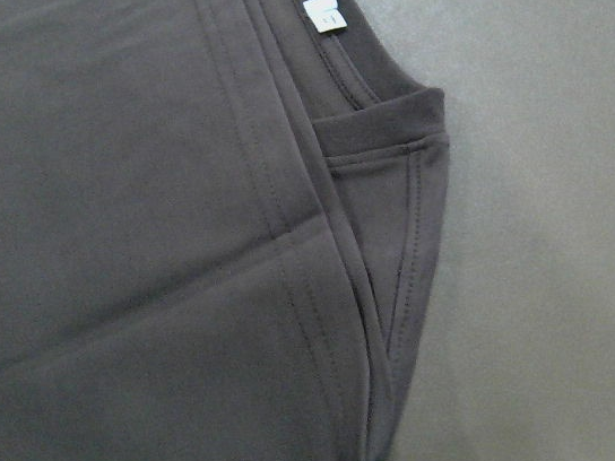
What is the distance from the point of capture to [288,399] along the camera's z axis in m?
0.17

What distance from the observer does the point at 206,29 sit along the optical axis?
22.2cm

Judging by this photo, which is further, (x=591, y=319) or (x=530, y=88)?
(x=530, y=88)

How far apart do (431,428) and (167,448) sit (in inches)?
3.31

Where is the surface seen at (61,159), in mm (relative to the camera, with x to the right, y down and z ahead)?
(-99, -29, 212)

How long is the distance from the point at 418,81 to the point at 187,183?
0.10m

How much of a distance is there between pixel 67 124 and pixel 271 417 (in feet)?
0.47

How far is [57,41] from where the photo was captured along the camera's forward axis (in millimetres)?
234

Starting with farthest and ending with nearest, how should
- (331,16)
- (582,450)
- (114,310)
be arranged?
(331,16)
(114,310)
(582,450)

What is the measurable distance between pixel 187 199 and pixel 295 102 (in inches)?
2.23

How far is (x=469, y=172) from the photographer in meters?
0.19

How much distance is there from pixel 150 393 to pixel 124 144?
98 mm

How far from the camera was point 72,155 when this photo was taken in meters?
0.21

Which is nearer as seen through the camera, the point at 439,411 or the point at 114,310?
the point at 439,411

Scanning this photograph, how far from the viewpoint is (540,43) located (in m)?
0.20

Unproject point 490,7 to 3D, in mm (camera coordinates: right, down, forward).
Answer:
(73, -90, 208)

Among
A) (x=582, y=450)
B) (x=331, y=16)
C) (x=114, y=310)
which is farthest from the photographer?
(x=331, y=16)

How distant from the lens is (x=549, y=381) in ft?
0.53

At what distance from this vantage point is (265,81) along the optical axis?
0.21 metres

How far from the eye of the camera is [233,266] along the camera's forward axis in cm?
18.7

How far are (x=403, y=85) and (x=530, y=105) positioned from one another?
0.05m

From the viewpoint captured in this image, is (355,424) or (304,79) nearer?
(355,424)

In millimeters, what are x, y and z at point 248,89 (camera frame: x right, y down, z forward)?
(-24, -57, 209)
